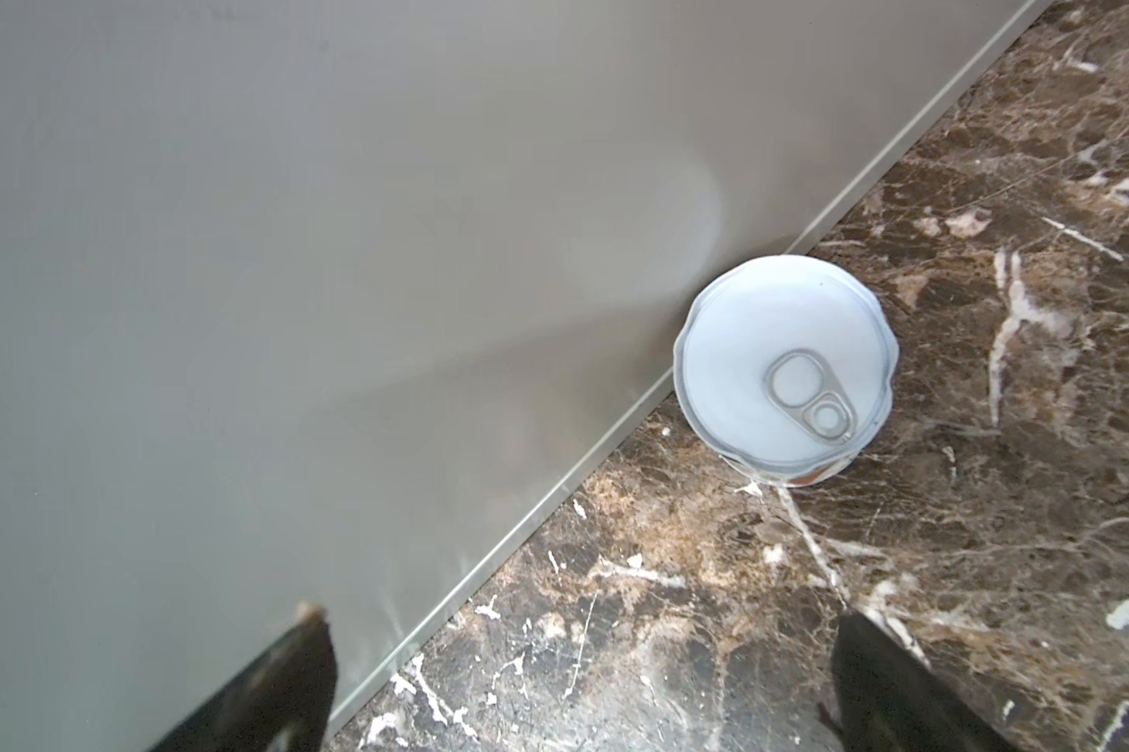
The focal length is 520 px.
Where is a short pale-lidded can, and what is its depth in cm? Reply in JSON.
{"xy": [786, 344], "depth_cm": 18.5}
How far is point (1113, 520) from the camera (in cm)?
18.5
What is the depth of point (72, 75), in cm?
6.6
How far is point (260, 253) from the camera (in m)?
0.096
